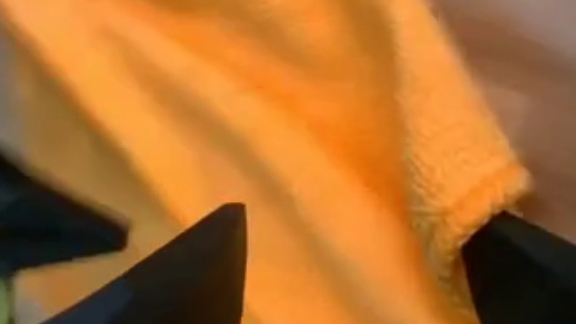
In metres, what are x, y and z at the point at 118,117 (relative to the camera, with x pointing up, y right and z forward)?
(0.015, -0.055, 0.188)

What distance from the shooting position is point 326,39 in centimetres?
14.9

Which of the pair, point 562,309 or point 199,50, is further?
point 199,50

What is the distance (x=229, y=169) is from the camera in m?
0.174

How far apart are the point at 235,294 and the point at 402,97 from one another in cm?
6.0

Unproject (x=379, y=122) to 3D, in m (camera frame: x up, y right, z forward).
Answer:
(0.010, 0.023, 0.144)

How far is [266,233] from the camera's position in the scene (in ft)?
0.559

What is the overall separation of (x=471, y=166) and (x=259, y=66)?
7.4 cm

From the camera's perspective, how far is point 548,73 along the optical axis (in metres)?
0.118

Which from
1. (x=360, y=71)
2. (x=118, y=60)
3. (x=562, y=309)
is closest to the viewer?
(x=562, y=309)

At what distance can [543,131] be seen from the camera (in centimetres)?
12.1

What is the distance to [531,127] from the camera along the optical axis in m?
0.123

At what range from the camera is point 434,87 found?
12.4 cm

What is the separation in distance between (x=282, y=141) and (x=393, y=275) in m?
0.047

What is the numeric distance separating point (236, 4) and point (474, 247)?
3.96 inches

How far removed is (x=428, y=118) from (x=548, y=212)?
3.4cm

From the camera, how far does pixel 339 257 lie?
0.491ft

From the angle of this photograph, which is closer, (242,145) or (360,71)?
(360,71)

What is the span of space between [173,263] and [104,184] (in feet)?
0.469

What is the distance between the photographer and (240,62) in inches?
6.72

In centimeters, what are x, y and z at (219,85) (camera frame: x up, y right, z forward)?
(2.3, -2.1, 17.2)

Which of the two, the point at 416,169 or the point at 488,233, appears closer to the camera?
the point at 488,233

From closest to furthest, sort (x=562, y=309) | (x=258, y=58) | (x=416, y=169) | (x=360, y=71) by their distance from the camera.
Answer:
1. (x=562, y=309)
2. (x=416, y=169)
3. (x=360, y=71)
4. (x=258, y=58)
